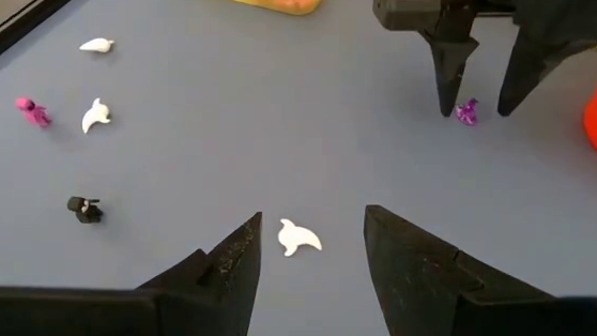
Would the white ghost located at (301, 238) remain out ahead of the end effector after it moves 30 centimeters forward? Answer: Nope.
